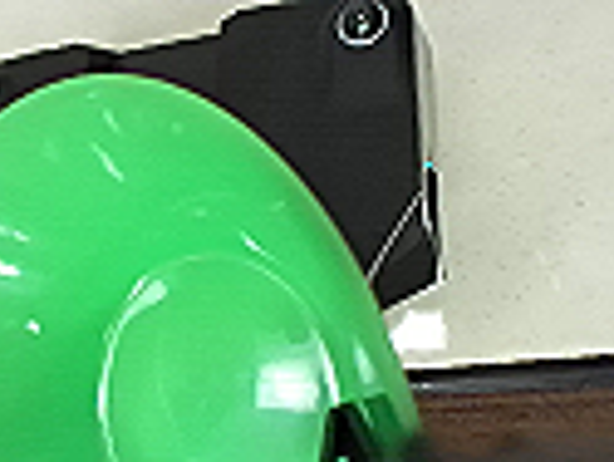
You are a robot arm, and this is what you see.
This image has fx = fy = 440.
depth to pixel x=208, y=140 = 16.1 cm
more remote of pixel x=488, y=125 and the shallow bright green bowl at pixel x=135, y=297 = Pixel x=488, y=125
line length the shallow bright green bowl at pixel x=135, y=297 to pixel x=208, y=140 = 7.8 cm
